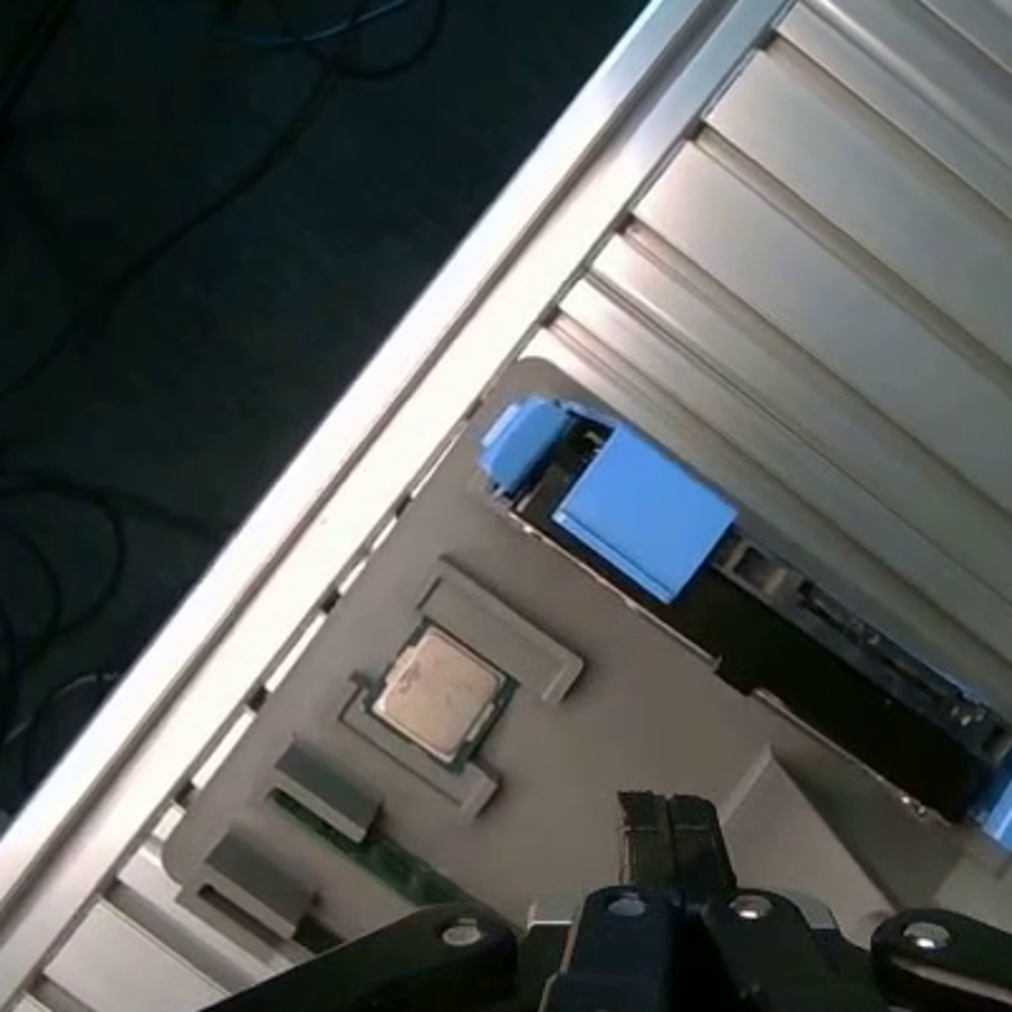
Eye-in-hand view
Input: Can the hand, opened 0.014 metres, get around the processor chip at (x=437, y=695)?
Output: no
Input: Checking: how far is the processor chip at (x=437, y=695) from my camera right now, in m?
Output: 0.314 metres
